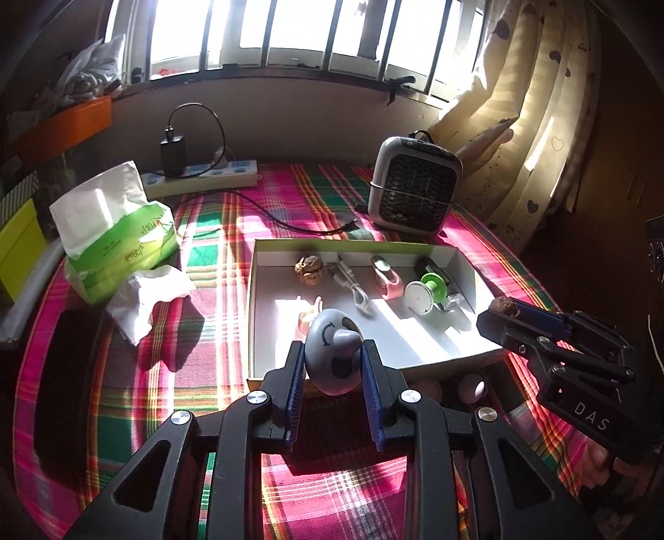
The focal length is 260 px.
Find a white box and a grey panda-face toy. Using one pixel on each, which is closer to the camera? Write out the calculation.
White box: at (465, 266), depth ≈ 27.4 cm
Grey panda-face toy: at (334, 357), depth ≈ 11.1 cm
Depths: 11.1 < 27.4
Answer: grey panda-face toy
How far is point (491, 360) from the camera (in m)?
0.198
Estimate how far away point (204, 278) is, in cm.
23.5
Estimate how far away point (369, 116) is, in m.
0.515
